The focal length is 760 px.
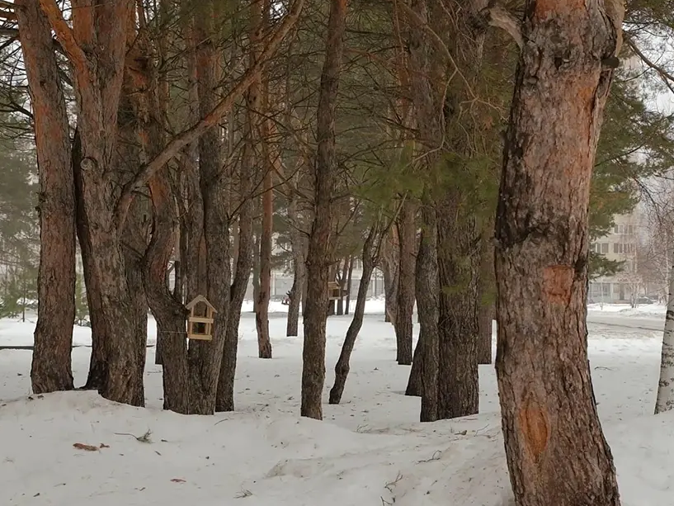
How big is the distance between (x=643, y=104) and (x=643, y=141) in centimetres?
227

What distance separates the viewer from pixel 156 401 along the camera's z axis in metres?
10.4

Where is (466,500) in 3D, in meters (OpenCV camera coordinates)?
(0.68, 1.31, 4.01)

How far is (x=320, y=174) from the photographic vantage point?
7.83 meters

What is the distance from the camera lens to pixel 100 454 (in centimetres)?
535

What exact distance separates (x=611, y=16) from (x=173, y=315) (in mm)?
5301

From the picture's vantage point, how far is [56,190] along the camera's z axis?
623cm

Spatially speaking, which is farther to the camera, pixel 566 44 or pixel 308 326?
pixel 308 326

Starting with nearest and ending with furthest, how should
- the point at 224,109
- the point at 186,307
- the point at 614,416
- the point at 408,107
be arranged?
1. the point at 224,109
2. the point at 186,307
3. the point at 614,416
4. the point at 408,107

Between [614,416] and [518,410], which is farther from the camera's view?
[614,416]

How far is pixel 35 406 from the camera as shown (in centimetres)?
580

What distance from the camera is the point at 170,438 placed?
5.82m

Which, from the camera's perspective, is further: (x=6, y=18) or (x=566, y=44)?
(x=6, y=18)

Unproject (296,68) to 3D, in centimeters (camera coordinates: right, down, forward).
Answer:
(-52, -234, 961)

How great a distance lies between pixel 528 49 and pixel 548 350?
1.38 metres

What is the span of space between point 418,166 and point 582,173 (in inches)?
128

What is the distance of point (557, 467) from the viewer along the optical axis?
346 cm

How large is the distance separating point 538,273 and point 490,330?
12.1m

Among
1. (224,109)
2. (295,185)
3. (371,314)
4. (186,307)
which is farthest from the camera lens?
(371,314)

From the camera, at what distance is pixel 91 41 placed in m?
5.92

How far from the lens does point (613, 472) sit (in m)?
3.56

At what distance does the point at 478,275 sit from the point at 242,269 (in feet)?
10.5

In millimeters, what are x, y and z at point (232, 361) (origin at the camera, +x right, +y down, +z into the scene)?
(-1274, 1313, 9187)
